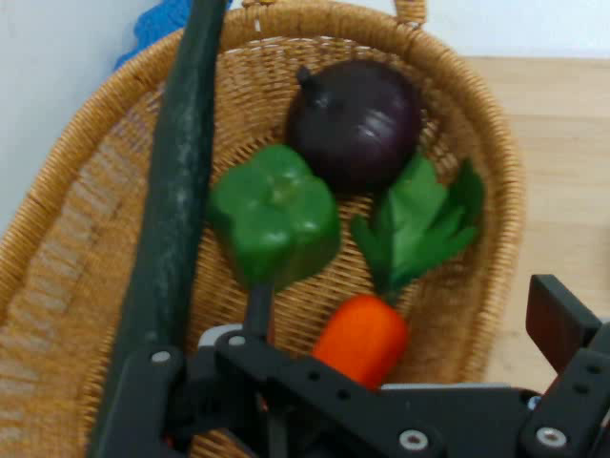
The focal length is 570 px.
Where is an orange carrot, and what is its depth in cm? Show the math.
Location: (363, 339)
Endpoints: (331, 317), (398, 360)
Span in the image = √((398 - 331)² + (360 - 317)²) = 80 px
Actual span ≈ 4.1 cm
Depth = focal length · actual span / span in the image = 570 · 4.1 / 80 = 29.2 cm
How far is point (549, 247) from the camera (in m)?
0.342
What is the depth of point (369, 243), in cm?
34.3
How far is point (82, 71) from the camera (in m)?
0.442
